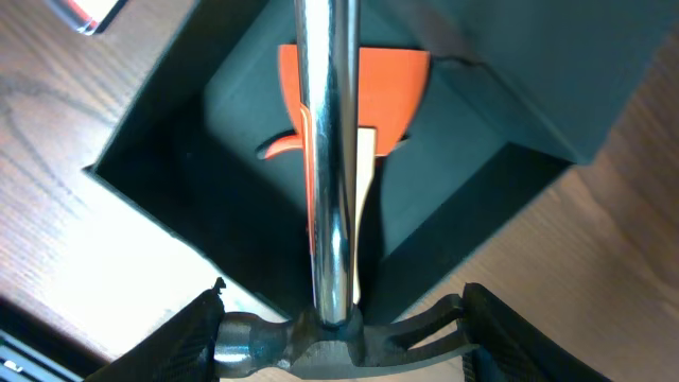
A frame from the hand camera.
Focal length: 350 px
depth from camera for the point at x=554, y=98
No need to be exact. 0.18 meters.
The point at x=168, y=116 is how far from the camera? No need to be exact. 0.23 meters.
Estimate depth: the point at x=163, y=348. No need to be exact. 0.06 meters.
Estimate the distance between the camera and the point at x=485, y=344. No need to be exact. 0.08 meters.
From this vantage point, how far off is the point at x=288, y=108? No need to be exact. 0.25 meters.
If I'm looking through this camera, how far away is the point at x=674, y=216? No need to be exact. 0.27 meters.
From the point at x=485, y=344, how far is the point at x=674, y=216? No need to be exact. 0.31 meters.
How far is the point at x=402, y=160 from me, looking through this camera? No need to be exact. 0.26 meters.
